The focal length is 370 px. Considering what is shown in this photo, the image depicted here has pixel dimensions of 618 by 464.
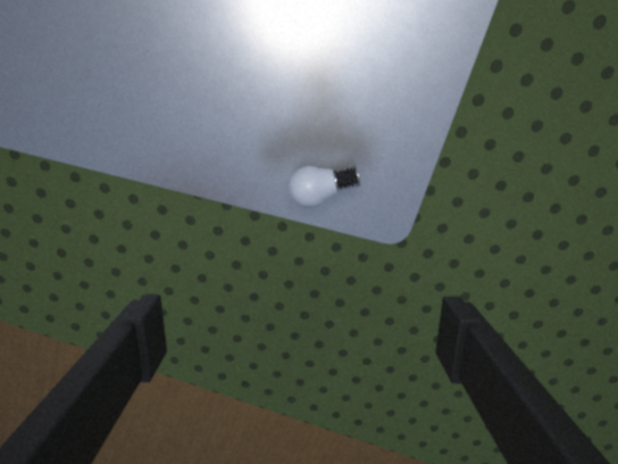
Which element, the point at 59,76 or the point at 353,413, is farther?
the point at 353,413

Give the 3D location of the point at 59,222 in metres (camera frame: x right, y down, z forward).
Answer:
(-0.204, -0.008, 0.299)

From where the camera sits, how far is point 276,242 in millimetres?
299

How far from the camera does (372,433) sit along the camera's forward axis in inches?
14.66

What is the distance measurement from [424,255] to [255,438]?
154.4cm

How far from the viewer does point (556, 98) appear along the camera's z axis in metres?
0.25

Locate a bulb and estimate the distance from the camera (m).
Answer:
(319, 184), 0.250 m

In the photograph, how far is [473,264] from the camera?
300mm

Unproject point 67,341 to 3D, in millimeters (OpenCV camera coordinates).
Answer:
(-224, 102, 343)

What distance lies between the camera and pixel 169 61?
0.25m

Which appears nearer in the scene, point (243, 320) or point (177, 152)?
point (177, 152)

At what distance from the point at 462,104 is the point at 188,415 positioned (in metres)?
1.63

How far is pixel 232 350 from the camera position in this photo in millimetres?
340

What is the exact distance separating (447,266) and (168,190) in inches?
9.10

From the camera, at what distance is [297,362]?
343mm

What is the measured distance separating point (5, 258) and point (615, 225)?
497mm

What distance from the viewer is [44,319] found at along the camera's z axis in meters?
0.33

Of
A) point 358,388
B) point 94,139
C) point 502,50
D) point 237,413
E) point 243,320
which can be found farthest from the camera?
point 237,413
